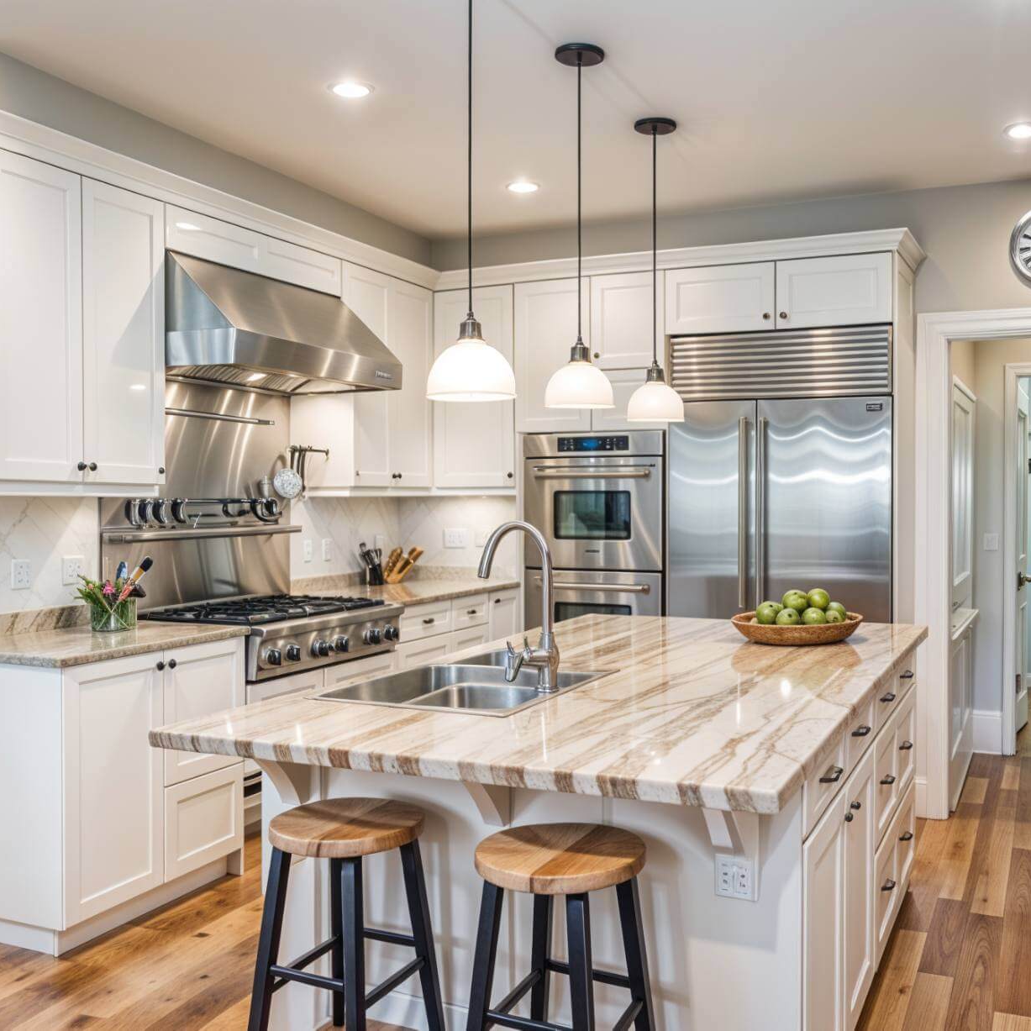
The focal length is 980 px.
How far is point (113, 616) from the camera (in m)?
3.371
